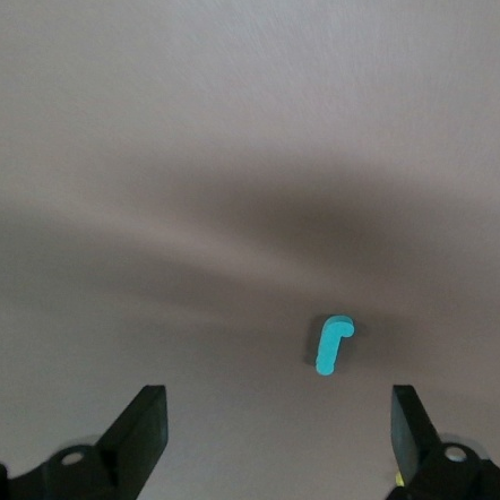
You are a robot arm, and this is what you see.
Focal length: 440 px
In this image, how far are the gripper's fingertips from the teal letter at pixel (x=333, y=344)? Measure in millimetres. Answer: 68 millimeters.
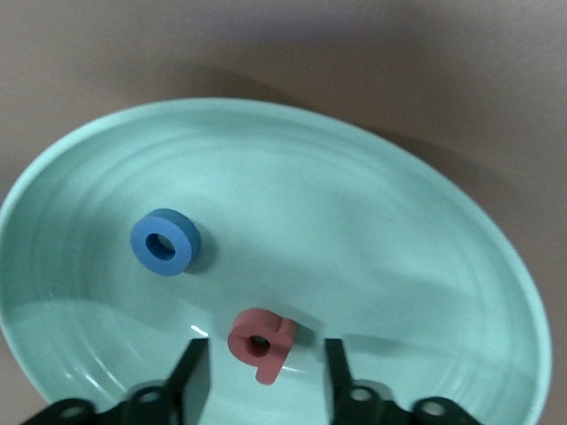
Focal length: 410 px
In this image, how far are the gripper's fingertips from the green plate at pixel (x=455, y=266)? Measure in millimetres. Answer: 84 millimeters.
